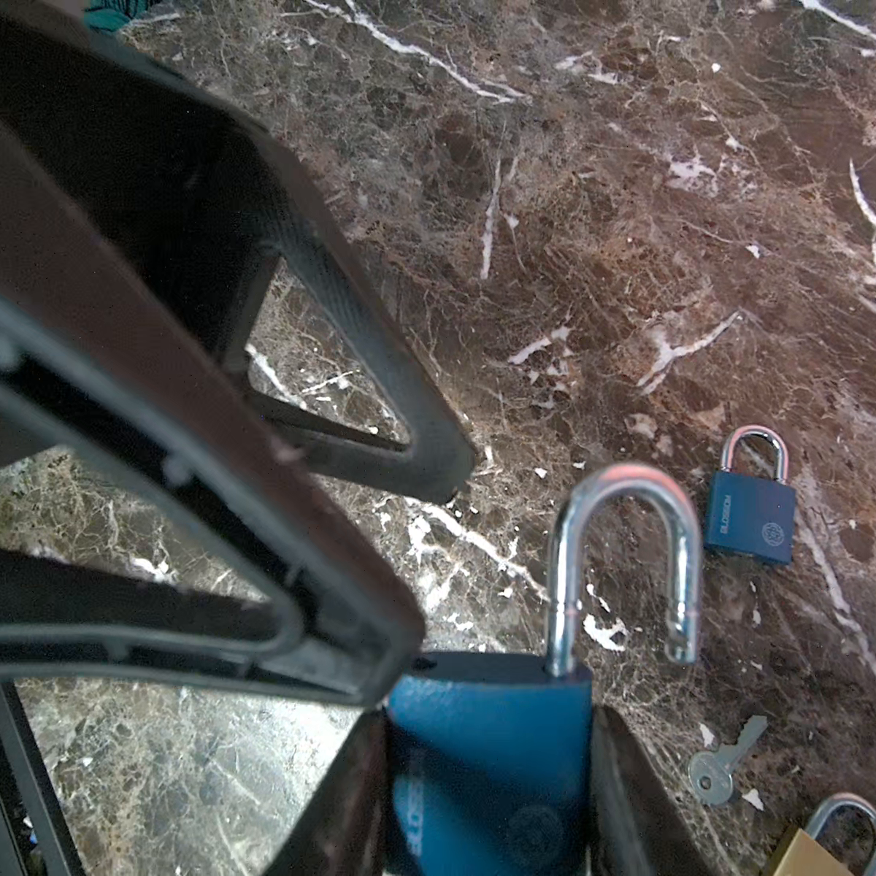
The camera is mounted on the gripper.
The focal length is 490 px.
<question>Given the location of the glossy metal shackle at x=630, y=479, what camera-frame translation (left/right, up/down, forward/back) would bring the blue padlock at x=752, y=503 to it? I need it in cm. No need to be exact.</question>
<answer>left by 10; up by 2; back by 14</answer>
<question>is the glossy metal shackle at x=630, y=479 farther from the camera than the key at x=713, y=764 or closer? one word please</question>
<answer>closer</answer>
<question>Does the width of the blue padlock at x=752, y=503 exceed 2.3 centimetres?</question>
<answer>Yes</answer>
<question>Holding the camera still, in which sideways direction must the key at x=713, y=764 be moved to be centred in the image?</question>
<answer>left</answer>
<question>Starting at the glossy metal shackle at x=630, y=479 in the picture, would you move down or up to reach the key at x=713, y=764?</question>
<answer>down</answer>
